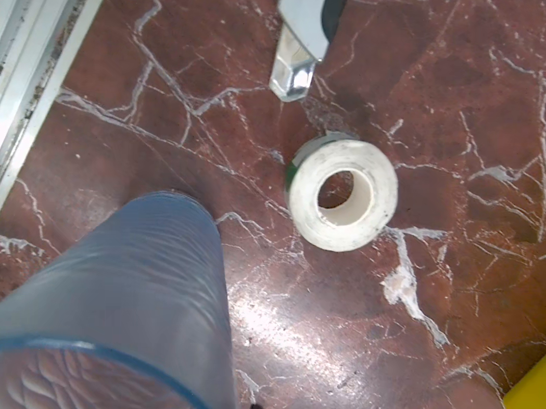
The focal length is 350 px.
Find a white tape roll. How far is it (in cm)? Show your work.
Location: (343, 227)
Opposite edges: (342, 134), (342, 251)
Size in pixels = 251 − 134 = 117 px
True size ≈ 5.6 cm
Distance = focal length × true size ÷ size in pixels = 350 × 5.6 ÷ 117 = 16.8 cm
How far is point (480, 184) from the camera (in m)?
0.201
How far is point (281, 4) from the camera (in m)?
0.164
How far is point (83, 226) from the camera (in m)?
0.208
